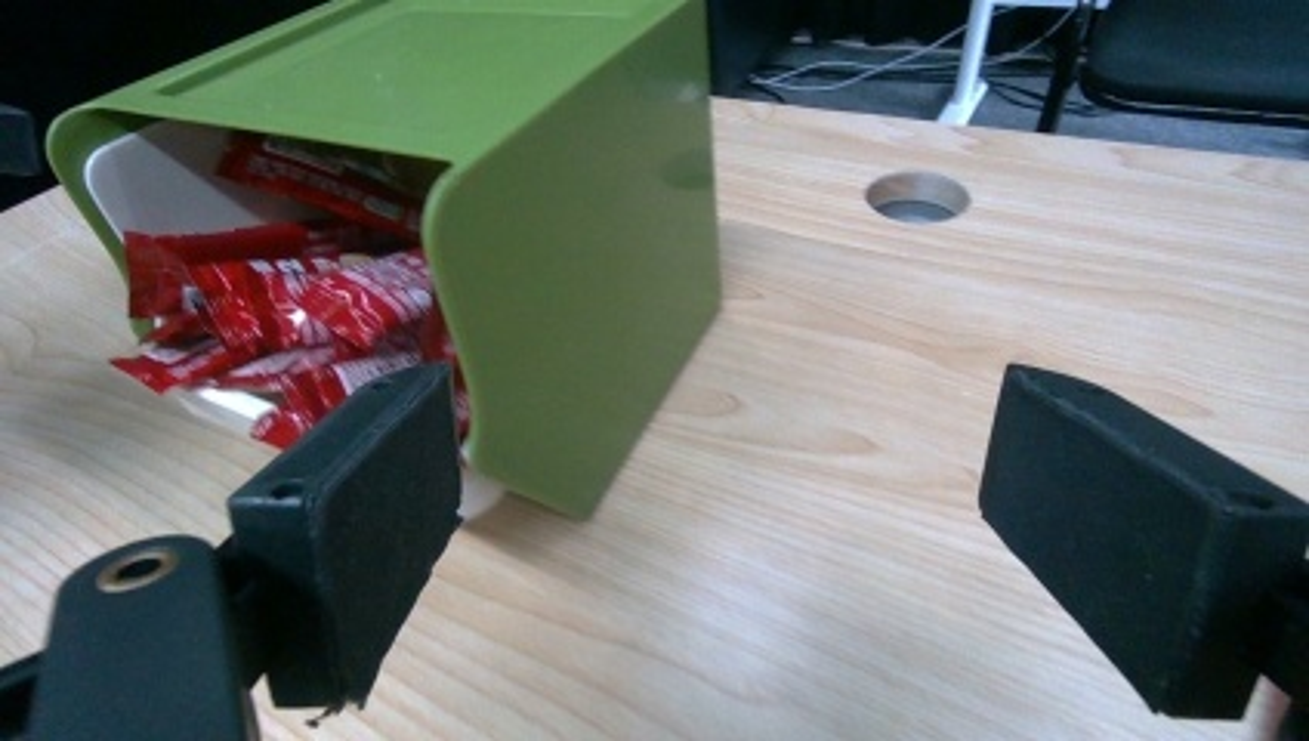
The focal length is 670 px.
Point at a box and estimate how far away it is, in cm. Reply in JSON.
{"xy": [541, 94], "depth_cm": 15.4}
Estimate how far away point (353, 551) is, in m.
0.066
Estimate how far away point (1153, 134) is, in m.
1.439
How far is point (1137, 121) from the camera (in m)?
1.494
